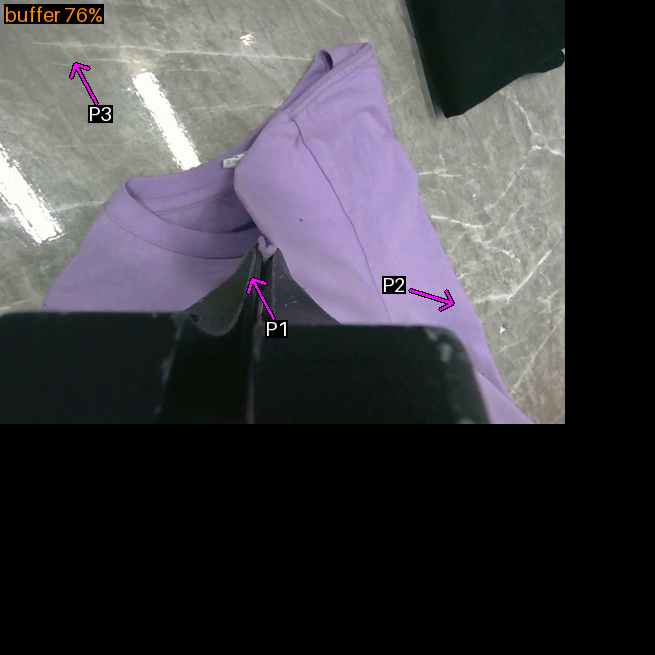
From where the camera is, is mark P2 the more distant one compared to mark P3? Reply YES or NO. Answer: YES
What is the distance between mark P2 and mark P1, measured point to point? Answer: 32.7cm
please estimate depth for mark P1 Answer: 10.5cm
